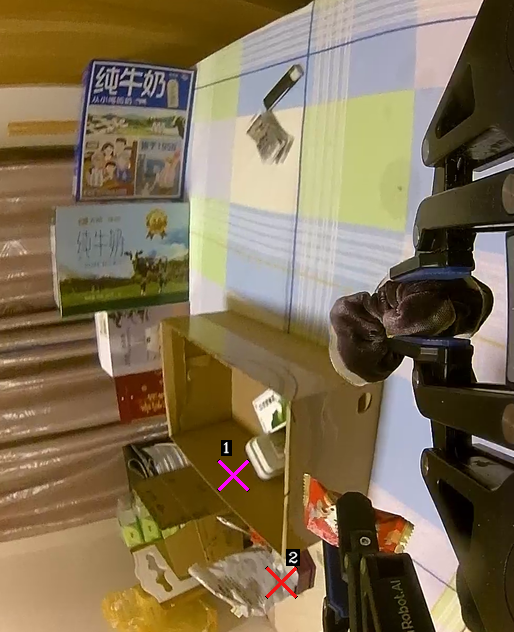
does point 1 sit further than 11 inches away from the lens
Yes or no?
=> Yes
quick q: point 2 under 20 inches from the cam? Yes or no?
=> No
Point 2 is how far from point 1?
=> Looks like 33.8 inches.
